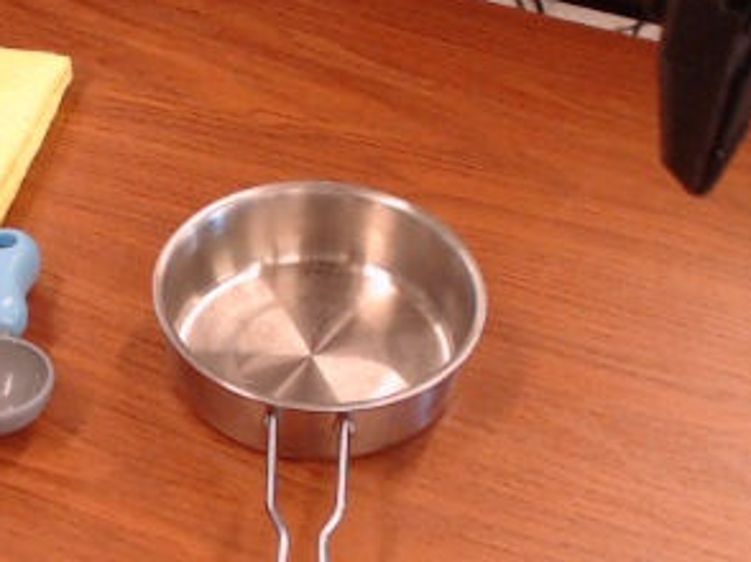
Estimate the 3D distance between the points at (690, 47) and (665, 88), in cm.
1.3
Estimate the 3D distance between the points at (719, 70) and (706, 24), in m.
0.010
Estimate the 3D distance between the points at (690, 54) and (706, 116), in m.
0.015
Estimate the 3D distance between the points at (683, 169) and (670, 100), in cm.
1.9
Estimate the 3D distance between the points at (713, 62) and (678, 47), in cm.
0.7
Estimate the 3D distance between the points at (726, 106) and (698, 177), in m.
0.016
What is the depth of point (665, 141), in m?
0.312
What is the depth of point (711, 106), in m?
0.297
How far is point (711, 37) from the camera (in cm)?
28.5
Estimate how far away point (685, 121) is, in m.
0.303
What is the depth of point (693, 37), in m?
0.287
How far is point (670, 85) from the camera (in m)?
0.298
